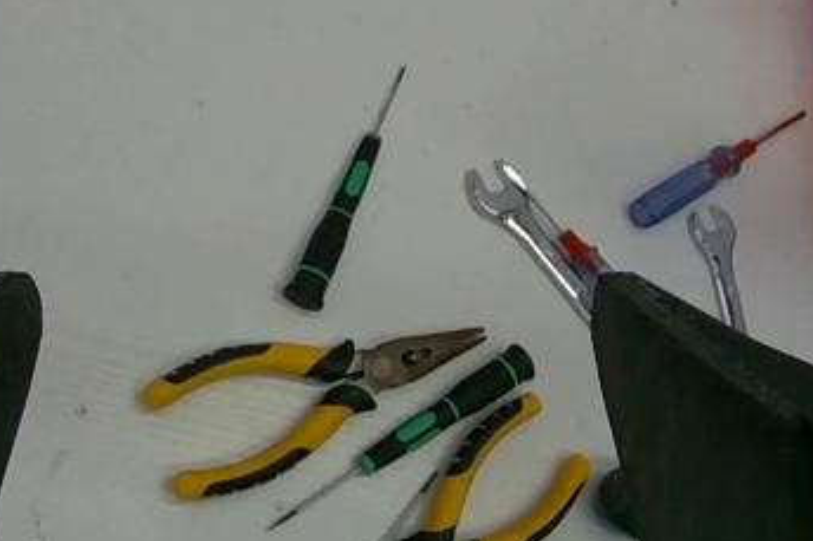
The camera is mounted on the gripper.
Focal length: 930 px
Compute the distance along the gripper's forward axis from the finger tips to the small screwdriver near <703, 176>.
Approx. 26cm

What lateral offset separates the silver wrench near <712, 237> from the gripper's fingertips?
Right 21cm

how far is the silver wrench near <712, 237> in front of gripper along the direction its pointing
Approx. 23cm

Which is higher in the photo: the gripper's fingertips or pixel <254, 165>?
Pixel <254, 165>

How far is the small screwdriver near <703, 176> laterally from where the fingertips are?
Right 21cm

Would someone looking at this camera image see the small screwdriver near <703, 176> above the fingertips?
Yes

